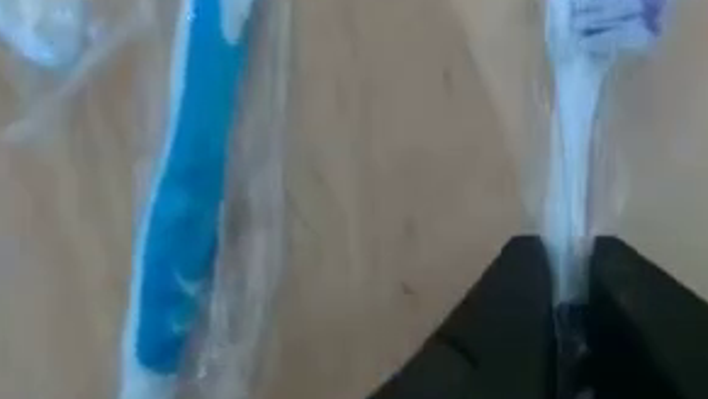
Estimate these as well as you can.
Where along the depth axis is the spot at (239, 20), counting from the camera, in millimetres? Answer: About 128 mm from the camera.
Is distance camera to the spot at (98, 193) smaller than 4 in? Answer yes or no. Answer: no
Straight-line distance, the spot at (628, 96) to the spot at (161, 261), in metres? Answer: Roughly 0.072 m in a straight line.
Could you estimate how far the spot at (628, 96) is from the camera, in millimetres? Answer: It's about 116 mm away.
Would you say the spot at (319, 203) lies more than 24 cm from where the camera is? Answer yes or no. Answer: no
